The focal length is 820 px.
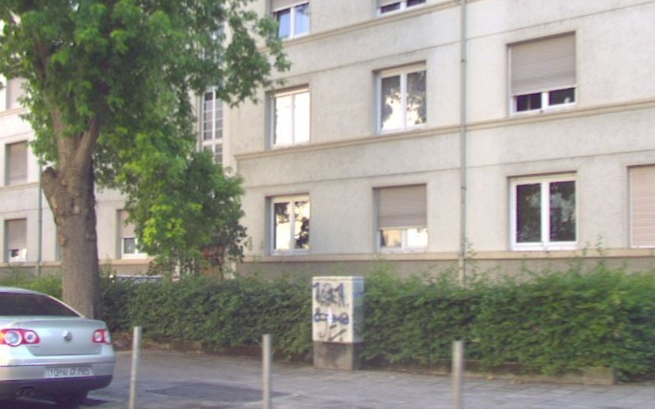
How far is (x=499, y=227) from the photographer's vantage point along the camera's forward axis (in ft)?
63.4

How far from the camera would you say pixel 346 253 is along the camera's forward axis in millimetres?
21788

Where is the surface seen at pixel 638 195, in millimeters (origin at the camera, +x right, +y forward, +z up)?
(6401, 17665, 144)

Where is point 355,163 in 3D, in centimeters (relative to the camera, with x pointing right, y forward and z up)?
(70, 2184, 105)

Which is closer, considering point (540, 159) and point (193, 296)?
point (193, 296)

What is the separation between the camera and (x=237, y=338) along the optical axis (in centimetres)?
1402

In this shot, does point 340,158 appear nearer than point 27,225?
Yes

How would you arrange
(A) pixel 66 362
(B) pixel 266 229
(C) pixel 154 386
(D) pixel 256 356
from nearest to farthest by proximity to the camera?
(A) pixel 66 362 < (C) pixel 154 386 < (D) pixel 256 356 < (B) pixel 266 229

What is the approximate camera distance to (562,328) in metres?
10.6

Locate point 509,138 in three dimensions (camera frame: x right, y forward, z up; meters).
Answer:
(4.11, 19.29, 1.45)

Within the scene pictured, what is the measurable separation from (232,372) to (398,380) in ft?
9.13

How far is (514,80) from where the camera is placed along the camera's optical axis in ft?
64.1

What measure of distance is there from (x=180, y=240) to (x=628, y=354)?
854 centimetres

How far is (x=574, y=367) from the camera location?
1055 cm

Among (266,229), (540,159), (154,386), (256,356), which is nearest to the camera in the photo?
(154,386)

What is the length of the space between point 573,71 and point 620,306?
9459 mm

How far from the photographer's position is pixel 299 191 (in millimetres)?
22942

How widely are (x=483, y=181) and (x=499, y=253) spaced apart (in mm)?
1714

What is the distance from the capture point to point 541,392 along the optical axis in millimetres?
9975

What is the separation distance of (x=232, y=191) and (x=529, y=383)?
7.23m

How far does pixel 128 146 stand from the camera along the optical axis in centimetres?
1493

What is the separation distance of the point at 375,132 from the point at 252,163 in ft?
13.6

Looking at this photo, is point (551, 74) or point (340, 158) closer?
point (551, 74)
